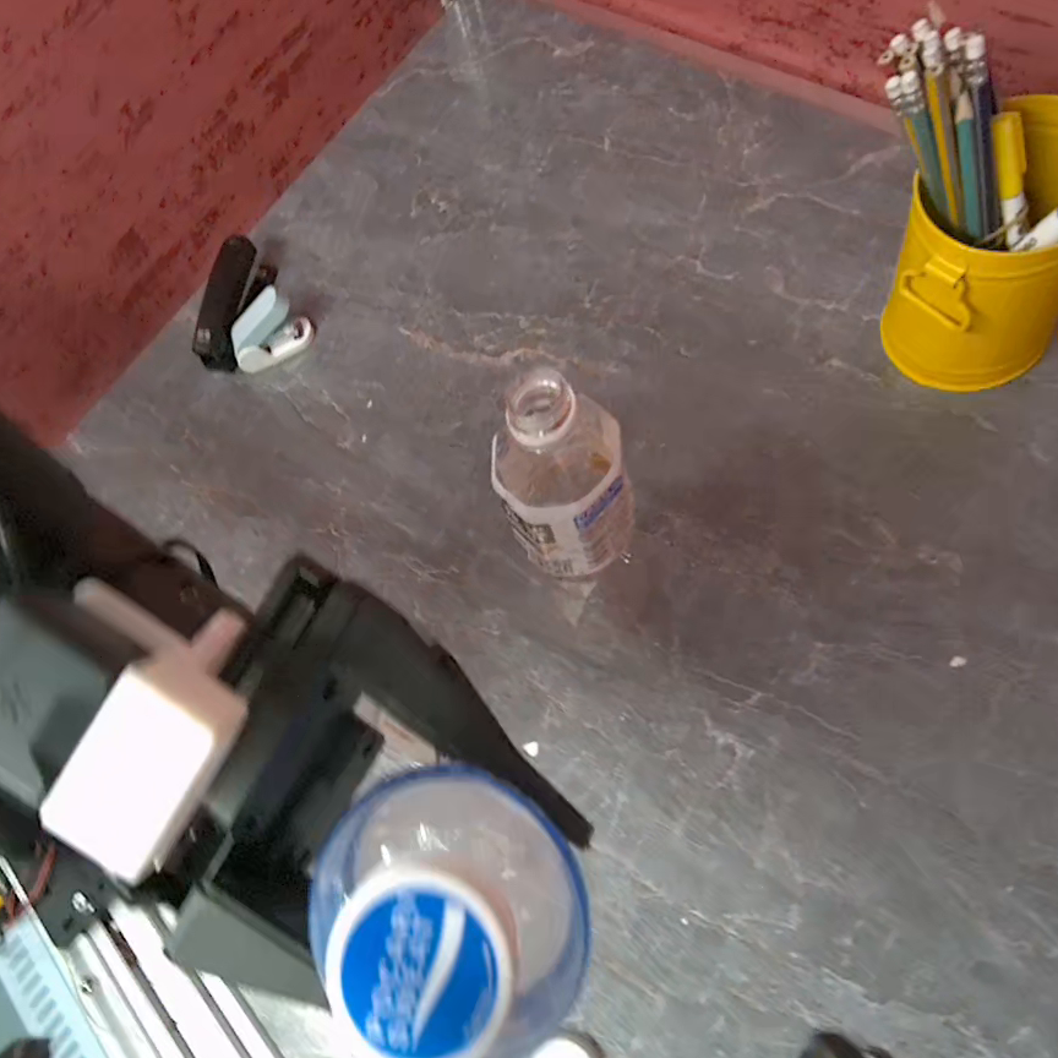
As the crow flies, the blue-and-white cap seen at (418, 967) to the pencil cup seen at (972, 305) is 0.48 metres.
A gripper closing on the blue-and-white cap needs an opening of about 0.03 metres.
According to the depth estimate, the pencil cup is 0.44 metres from the camera.
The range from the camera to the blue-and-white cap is 0.12 metres.
